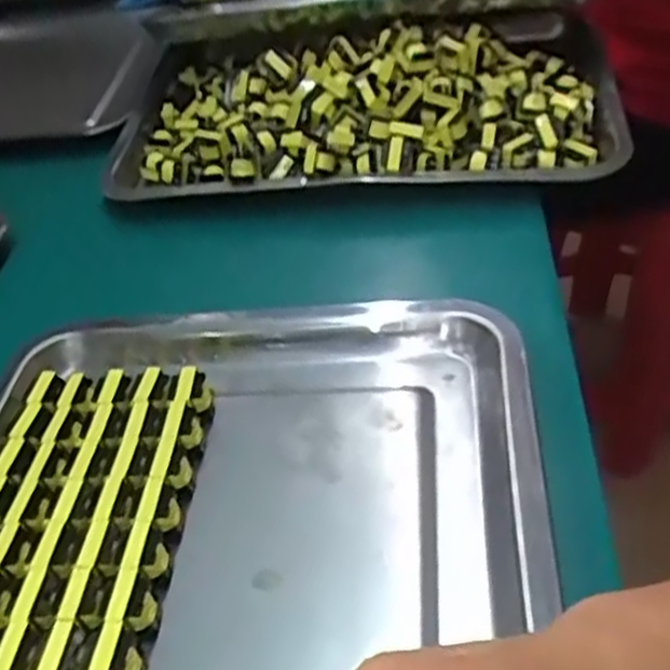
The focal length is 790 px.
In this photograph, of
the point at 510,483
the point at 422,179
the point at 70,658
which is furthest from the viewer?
the point at 422,179

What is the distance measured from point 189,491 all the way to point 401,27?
1.386ft

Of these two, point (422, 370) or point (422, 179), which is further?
point (422, 179)

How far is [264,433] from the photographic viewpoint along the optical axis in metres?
0.416

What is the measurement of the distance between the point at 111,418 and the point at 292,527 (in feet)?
0.381

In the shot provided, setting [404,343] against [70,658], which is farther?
[404,343]

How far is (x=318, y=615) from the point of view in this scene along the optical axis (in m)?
0.336

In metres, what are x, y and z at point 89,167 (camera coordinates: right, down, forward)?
(-0.224, -0.153, 0.723)

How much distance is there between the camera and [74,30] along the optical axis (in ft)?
3.434

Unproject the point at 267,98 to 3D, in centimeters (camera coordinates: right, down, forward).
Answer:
(-5.2, -18.2, 61.4)

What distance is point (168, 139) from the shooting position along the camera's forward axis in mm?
647

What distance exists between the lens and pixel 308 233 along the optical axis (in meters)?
0.570

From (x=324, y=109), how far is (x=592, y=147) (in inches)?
7.58

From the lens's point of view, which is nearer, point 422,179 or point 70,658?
point 70,658

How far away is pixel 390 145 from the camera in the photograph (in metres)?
0.563

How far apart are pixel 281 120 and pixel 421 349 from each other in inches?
9.39

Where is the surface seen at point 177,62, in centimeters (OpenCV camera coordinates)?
(-14.9, -25.8, 75.3)

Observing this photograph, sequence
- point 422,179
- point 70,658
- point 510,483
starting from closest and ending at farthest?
point 70,658, point 510,483, point 422,179

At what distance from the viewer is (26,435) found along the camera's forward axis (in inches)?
15.98

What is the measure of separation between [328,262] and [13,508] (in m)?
0.288

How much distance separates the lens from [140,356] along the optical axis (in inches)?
18.96

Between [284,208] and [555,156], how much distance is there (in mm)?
190

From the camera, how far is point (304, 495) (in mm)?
372
